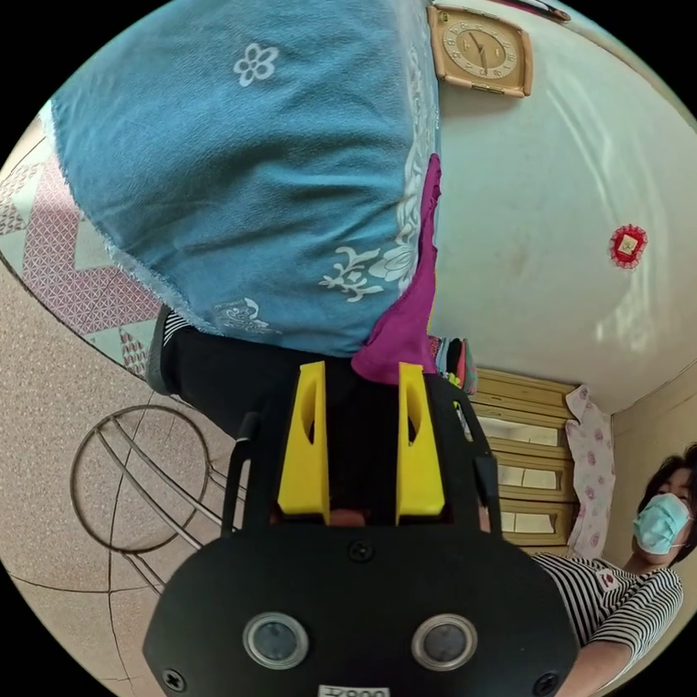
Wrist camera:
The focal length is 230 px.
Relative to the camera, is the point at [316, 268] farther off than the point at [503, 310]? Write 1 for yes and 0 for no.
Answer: 0
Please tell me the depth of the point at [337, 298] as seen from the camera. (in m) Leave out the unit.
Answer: 0.23
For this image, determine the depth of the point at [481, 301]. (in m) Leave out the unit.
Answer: 1.61
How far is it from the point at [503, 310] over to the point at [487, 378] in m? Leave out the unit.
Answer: 0.90
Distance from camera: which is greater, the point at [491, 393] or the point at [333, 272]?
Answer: point at [491, 393]
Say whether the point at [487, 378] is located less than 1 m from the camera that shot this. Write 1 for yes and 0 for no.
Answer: 0
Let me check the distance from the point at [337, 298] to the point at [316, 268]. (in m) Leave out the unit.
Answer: 0.04
